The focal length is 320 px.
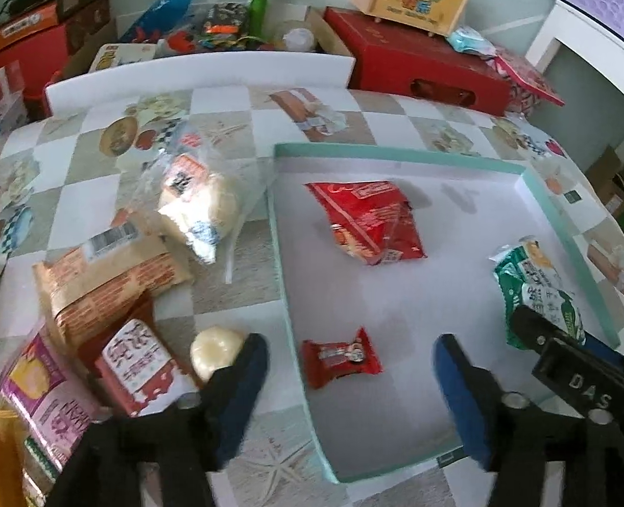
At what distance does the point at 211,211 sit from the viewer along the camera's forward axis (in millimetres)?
183

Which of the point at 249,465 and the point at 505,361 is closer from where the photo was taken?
the point at 249,465

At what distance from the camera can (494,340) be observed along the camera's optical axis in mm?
201

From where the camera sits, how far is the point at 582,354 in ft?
0.304

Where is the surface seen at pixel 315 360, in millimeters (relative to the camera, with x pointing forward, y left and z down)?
(164, -1, 58)

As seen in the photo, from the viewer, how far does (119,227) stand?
0.527 feet

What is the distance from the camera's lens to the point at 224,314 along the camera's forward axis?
0.186 meters

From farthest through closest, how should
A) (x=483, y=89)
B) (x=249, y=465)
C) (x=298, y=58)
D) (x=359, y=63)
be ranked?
(x=483, y=89)
(x=359, y=63)
(x=298, y=58)
(x=249, y=465)

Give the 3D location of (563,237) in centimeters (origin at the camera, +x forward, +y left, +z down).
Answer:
(25.4, -26.4, -1.9)

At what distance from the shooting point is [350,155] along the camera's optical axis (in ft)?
0.835

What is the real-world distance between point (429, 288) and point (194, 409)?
0.186m

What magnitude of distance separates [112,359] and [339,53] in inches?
17.47

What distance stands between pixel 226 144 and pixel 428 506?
0.315 metres

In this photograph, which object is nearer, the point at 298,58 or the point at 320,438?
the point at 320,438

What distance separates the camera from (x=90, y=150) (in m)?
0.230

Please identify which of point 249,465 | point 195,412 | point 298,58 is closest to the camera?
point 195,412

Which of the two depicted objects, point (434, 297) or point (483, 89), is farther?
point (483, 89)

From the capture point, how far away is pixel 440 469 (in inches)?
5.82

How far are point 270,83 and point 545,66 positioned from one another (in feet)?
2.477

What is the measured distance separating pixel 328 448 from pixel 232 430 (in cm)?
10.1

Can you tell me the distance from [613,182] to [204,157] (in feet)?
5.868

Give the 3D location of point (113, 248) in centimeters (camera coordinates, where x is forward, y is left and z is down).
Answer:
(15.5, 11.5, -0.3)

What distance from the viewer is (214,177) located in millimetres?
181
